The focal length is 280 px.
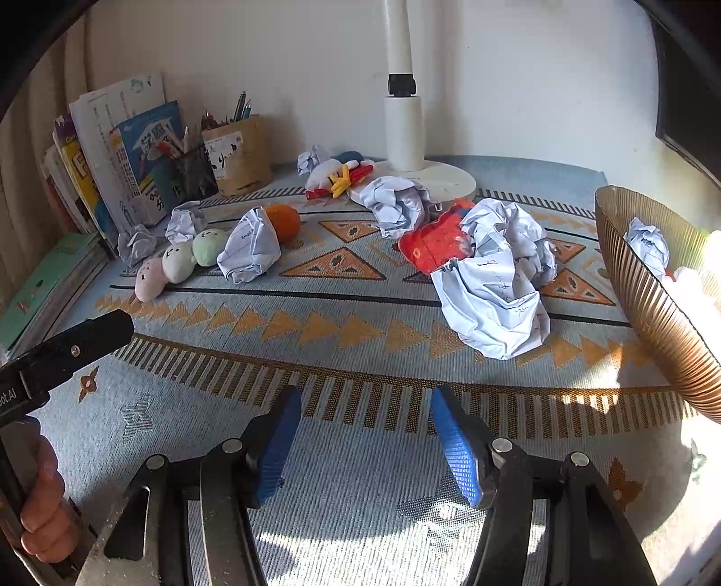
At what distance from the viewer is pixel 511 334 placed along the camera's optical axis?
0.118 meters

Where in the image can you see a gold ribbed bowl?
(649,289)

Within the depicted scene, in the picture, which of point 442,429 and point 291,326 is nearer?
point 442,429

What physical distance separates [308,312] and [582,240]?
0.288m

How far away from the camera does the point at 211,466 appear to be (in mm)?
62

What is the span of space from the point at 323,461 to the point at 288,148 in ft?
1.500

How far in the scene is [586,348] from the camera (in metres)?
0.141

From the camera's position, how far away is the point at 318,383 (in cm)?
14.9

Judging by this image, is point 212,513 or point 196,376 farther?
point 196,376

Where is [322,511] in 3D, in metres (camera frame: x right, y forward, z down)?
(-0.019, 0.103, 0.087)

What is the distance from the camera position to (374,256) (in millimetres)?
222

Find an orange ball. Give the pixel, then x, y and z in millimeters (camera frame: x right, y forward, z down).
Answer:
(284, 221), at (-72, 234, -89)

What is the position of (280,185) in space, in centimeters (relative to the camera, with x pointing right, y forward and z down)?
(-12.6, 37.2, -20.4)

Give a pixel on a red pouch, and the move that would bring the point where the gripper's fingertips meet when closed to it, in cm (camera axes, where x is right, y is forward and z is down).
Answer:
(433, 244), offset (4.9, 6.2, -9.1)

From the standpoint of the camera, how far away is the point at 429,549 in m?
0.086

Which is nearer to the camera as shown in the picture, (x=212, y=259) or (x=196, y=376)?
(x=196, y=376)

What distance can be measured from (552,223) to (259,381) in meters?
0.324

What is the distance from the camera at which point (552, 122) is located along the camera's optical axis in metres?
0.256

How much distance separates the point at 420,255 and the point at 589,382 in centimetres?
14.7

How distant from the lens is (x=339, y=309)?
18.6cm

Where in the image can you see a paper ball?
[649, 244]
